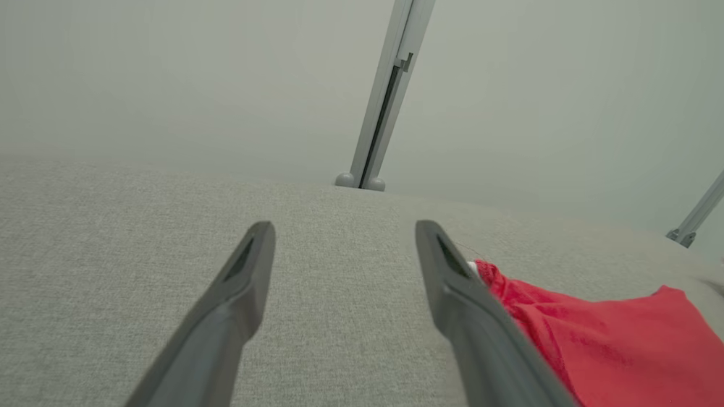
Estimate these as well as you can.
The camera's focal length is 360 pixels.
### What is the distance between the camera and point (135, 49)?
About 56.2 cm

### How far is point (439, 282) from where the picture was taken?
About 8.2 cm

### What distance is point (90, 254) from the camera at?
About 22.7 cm

